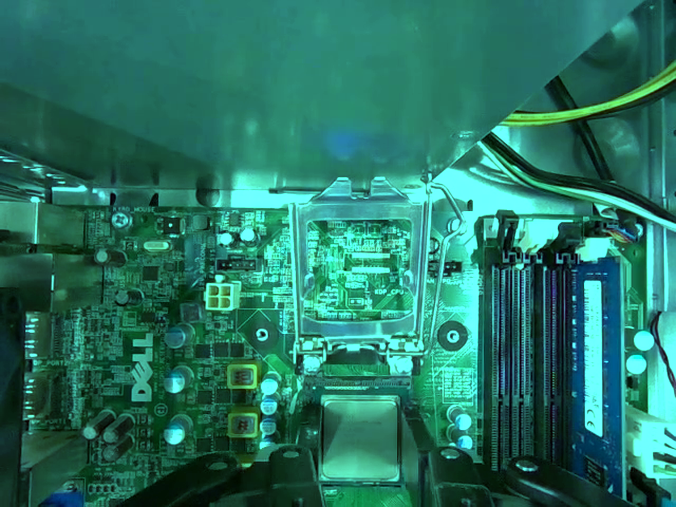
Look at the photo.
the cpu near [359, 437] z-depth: 156 mm
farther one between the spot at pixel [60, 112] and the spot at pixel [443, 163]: the spot at pixel [443, 163]
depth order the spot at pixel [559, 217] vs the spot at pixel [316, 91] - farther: the spot at pixel [559, 217]
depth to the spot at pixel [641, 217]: 162 mm
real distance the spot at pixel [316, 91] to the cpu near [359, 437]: 126 mm
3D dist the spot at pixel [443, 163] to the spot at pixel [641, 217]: 96 mm
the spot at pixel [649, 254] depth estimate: 177 mm
